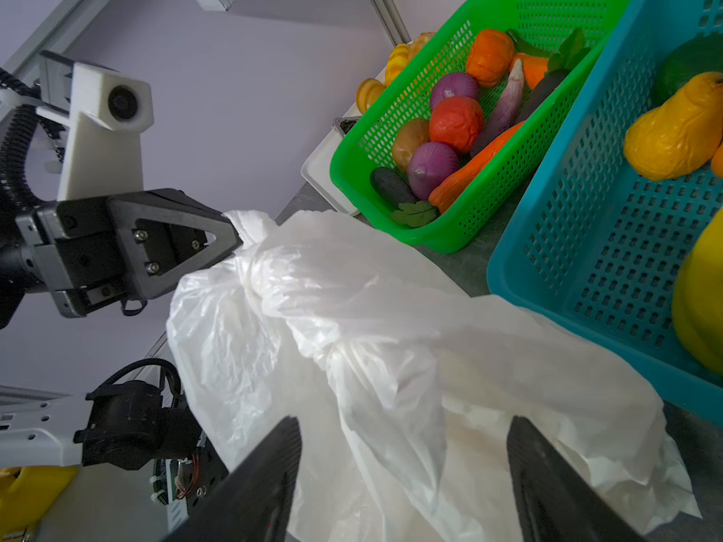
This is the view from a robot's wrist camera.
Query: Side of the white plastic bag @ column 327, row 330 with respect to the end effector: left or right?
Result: left
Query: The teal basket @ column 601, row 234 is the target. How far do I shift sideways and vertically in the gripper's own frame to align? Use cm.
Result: 20.4 to the right, then 2.8 down
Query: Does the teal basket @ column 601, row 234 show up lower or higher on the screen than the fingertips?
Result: higher
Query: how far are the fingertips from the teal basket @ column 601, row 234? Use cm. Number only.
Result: 30.3
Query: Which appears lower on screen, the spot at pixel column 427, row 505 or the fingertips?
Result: the spot at pixel column 427, row 505
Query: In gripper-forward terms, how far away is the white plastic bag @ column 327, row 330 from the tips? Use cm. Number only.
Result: 3.0
